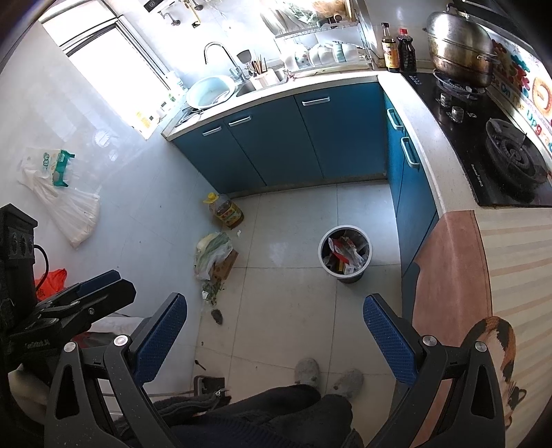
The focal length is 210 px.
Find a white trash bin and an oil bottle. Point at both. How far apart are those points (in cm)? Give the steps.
White trash bin: at (346, 253), depth ≈ 96.8 cm
Oil bottle: at (226, 211), depth ≈ 145.4 cm
Difference across the image ≈ 72.0 cm
Depth difference = 145.4 - 96.8 = 48.6 cm
Total distance = √(difference across the image² + depth difference²) = √(72.0² + 48.6²) = 86.9 cm
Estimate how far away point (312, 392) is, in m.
0.72
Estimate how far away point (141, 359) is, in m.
0.06
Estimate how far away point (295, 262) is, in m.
1.28
